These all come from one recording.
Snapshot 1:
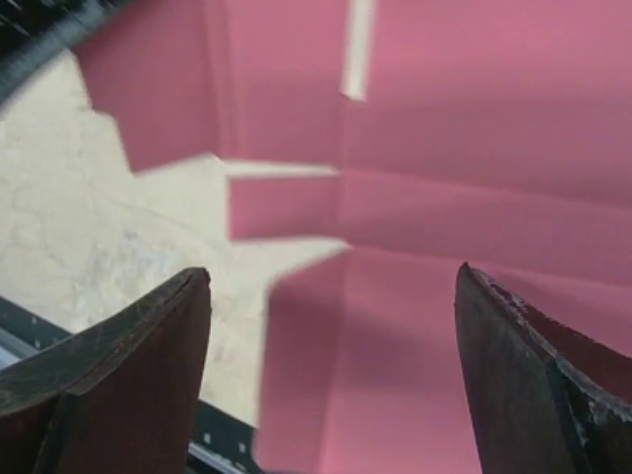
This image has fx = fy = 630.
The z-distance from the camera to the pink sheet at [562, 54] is 4.6 in.
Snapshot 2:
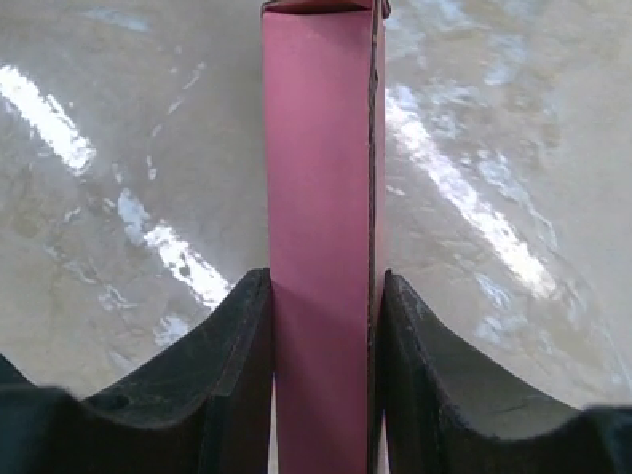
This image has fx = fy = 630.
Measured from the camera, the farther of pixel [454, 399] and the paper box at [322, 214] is the paper box at [322, 214].
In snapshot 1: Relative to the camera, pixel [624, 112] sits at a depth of 5.0 in.
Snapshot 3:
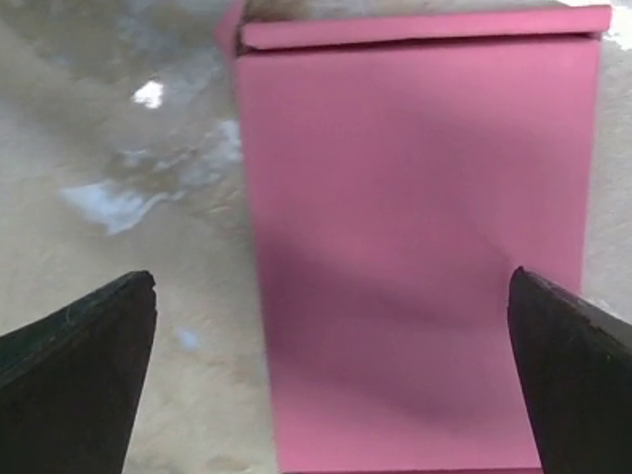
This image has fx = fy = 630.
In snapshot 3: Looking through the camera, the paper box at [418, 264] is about 6.1 in away.
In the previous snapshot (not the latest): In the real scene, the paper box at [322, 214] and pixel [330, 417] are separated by 1.6 in, point to point.
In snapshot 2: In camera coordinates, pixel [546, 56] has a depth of 9.1 in.
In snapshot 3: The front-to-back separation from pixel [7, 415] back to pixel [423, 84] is 2.1 in.
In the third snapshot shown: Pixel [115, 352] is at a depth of 4.9 in.
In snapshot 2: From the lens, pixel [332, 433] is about 5.2 in away.
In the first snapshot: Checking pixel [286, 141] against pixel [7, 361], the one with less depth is pixel [286, 141].
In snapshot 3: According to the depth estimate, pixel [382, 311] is 6.3 in from the camera.
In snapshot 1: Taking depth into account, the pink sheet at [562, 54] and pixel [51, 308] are 17.4 in apart.
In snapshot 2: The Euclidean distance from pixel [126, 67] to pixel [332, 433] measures 6.2 in.
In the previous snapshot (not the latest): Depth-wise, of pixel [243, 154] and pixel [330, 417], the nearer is pixel [330, 417].
